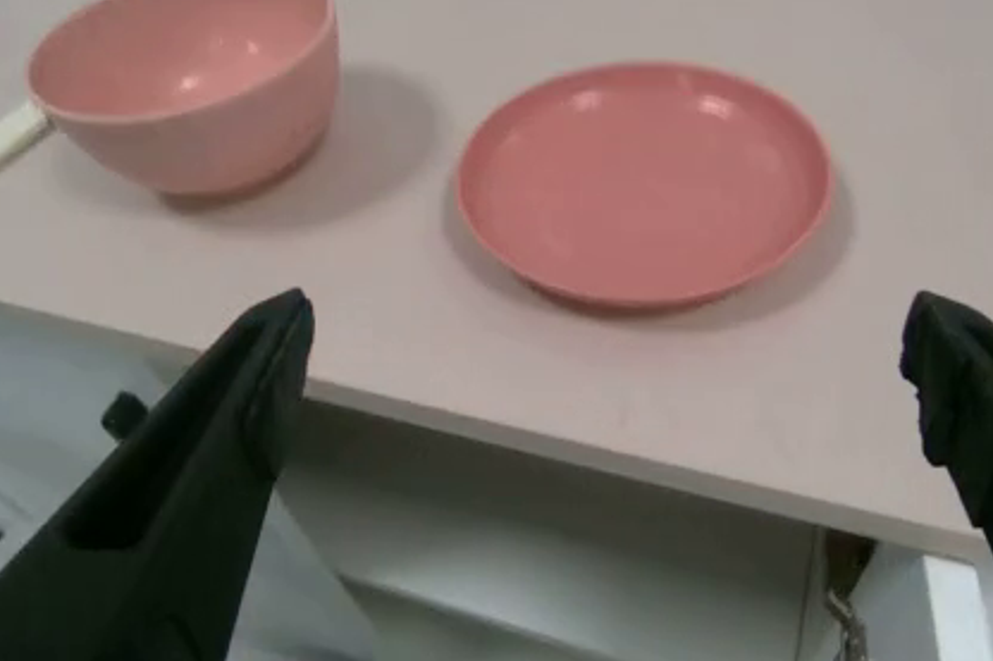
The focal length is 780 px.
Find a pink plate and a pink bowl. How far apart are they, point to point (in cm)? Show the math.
Pink plate: pixel (645, 180), depth ≈ 37.6 cm
Pink bowl: pixel (184, 75), depth ≈ 43.4 cm
Gap in the image plane ≈ 26.0 cm
Depth gap = 43.4 - 37.6 = 5.8 cm
Total distance = √(gap in the image plane² + depth gap²) = √(26.0² + 5.8²) = 26.6 cm
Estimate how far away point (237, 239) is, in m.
0.376
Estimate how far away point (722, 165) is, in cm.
37.3
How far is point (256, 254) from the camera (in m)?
0.369
